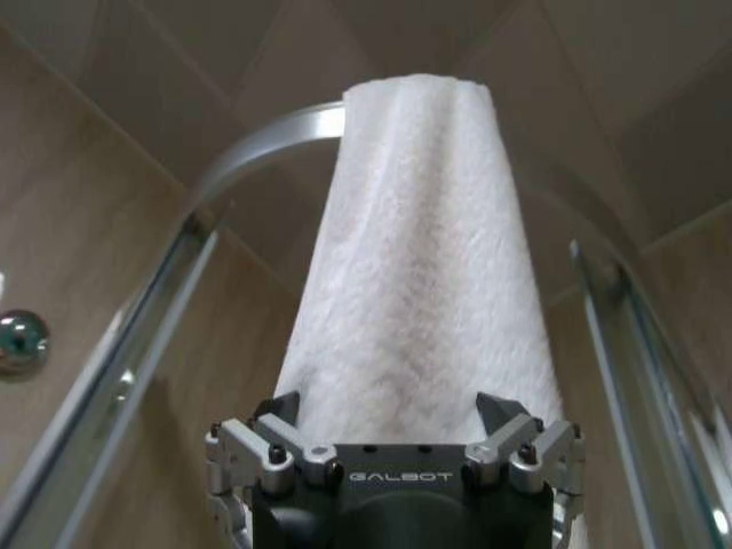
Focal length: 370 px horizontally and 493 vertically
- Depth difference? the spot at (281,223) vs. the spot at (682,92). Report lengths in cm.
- Around 29.8 cm
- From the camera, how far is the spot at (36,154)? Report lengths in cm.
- Around 80.6 cm
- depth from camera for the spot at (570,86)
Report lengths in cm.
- Around 75.6 cm
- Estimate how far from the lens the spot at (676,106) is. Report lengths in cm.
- Around 75.1 cm
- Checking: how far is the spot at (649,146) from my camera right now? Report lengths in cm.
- Around 80.2 cm
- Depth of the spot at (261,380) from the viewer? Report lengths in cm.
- Around 103.8 cm
